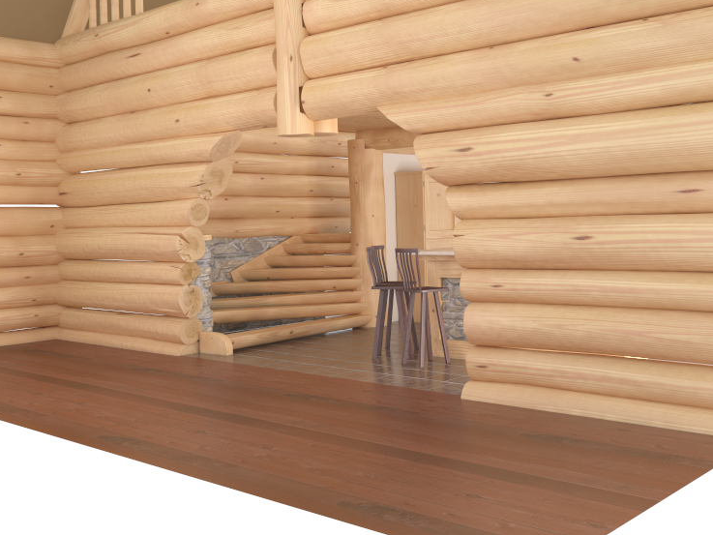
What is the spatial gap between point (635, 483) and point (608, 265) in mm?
2166

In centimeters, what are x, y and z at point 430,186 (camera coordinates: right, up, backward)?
(118, 130, -1363)

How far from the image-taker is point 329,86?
8.91 meters

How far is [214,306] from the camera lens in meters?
12.2

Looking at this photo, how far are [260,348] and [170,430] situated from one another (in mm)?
4381

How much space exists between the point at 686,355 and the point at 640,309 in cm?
52

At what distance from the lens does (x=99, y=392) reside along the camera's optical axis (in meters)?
8.74

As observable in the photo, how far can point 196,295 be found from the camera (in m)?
11.1

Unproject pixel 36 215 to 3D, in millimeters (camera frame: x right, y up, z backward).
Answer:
(-4699, 775, -12833)

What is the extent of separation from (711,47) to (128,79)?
7933mm

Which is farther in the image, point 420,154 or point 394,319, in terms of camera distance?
point 394,319

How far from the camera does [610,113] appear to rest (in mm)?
6855

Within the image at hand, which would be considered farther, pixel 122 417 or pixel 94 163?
pixel 94 163

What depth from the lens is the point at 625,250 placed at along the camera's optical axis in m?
6.68

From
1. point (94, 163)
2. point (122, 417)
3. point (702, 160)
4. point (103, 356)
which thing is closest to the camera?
point (702, 160)

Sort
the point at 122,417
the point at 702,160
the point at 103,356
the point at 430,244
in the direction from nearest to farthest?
the point at 702,160 < the point at 122,417 < the point at 103,356 < the point at 430,244

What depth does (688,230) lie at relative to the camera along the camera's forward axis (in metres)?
6.33

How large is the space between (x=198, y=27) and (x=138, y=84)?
1.25m

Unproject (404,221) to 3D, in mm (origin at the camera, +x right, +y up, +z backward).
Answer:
(779, 748, -13763)

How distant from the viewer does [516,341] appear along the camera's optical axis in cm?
750

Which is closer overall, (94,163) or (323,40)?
(323,40)

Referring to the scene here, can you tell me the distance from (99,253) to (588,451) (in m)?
8.22

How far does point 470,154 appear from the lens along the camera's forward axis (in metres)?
7.63
